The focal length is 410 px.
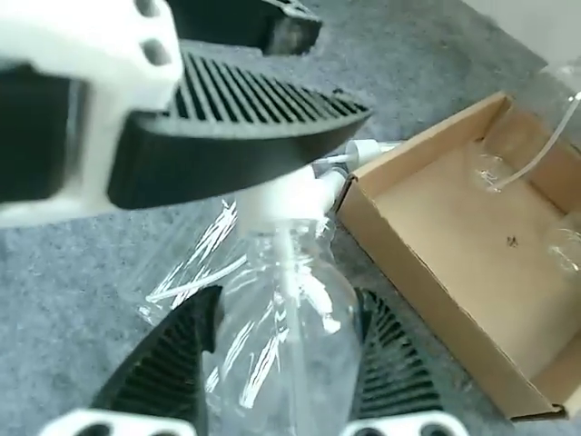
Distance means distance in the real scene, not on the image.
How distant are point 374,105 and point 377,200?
92mm

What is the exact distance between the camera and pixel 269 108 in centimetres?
7.6

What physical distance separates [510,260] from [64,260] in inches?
10.42

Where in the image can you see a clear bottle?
(286, 328)

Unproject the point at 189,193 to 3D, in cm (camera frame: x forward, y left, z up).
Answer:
(6.9, 1.9, 0.4)

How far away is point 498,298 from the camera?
24.9 centimetres

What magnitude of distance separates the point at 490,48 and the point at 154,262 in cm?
35.9

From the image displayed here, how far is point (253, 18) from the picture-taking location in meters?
0.110

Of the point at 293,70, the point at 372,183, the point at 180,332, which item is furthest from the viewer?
the point at 293,70

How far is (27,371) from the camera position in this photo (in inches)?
7.40

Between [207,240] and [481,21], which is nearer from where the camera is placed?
[207,240]

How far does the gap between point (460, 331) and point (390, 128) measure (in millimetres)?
163

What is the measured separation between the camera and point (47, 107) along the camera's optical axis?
1.94 inches

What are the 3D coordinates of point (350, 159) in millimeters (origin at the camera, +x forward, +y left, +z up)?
(272, -33, 39)

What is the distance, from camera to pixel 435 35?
0.384 m

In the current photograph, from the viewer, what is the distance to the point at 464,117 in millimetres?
270

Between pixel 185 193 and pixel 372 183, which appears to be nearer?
pixel 185 193

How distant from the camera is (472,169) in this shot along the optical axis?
0.986 ft
